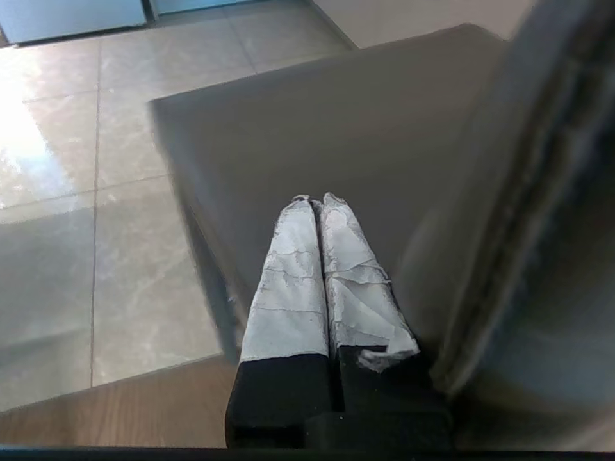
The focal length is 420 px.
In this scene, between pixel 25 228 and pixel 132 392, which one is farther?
pixel 25 228

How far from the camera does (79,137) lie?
1193 mm

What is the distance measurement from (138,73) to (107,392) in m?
1.106

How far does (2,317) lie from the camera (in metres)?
0.821

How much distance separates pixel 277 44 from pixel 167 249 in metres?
0.987

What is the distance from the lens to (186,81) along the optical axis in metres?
1.404

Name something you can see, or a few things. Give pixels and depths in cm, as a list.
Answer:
- tiled floor [59,191]: 105.1 cm

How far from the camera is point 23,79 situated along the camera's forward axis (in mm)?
1379

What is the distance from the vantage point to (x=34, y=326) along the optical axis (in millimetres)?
811

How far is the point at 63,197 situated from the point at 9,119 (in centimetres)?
43.9

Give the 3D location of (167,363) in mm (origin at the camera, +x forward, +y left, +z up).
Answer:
(783, 271, -257)

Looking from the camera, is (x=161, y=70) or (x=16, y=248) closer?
(x=16, y=248)

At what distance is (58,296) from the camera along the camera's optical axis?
0.859 meters

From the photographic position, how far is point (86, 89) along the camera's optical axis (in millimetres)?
1346

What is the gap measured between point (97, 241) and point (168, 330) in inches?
12.26

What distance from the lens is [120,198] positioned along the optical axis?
1.048 meters

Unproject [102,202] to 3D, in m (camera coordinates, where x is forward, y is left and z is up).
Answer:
(1.035, 0.529, 0.072)

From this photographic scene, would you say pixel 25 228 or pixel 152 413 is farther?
pixel 25 228
